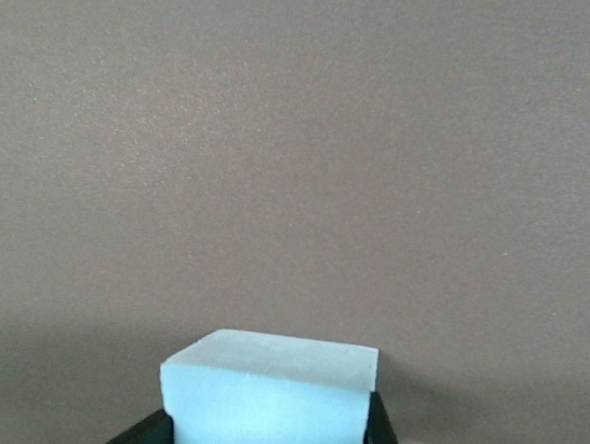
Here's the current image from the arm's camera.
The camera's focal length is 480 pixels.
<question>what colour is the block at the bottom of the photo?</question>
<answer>light blue</answer>
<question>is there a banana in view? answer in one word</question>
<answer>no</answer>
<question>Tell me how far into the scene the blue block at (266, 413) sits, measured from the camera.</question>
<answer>13.6 cm.</answer>
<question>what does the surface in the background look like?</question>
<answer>it's a plain, fairly smooth grey-brown surface.</answer>
